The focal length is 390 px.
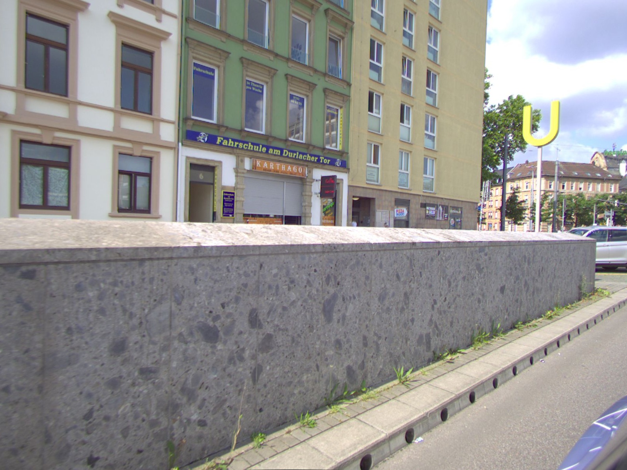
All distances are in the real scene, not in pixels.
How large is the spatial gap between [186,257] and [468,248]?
3543mm

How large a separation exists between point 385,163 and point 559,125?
12.5m

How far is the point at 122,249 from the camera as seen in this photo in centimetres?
195

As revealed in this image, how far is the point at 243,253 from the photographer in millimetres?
2456

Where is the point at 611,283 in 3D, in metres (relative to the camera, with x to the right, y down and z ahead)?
(7.70, 1.21, 10.51)

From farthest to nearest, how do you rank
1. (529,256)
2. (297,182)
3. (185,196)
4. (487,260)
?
(297,182), (185,196), (529,256), (487,260)

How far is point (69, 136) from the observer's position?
444 inches

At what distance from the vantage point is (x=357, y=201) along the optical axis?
23.0 meters

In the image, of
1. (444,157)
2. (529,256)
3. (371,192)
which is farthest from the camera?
(444,157)

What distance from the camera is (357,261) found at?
323 cm

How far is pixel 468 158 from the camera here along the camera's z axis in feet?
94.8

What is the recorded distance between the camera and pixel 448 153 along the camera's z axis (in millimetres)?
26930

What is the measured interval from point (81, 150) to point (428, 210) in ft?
65.8

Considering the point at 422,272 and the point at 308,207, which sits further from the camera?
the point at 308,207

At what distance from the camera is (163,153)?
13322mm

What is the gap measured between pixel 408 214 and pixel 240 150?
40.9 ft

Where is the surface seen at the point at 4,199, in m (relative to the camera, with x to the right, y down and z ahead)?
(-8.49, -0.95, 10.27)

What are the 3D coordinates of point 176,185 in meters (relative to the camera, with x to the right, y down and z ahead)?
(-4.88, -1.70, 13.58)

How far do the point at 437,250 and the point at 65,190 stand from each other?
11595 mm

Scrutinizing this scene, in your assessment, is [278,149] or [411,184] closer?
[278,149]

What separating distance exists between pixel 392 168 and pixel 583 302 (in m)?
15.5

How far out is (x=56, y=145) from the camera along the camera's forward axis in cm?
1118

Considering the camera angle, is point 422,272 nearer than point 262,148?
Yes
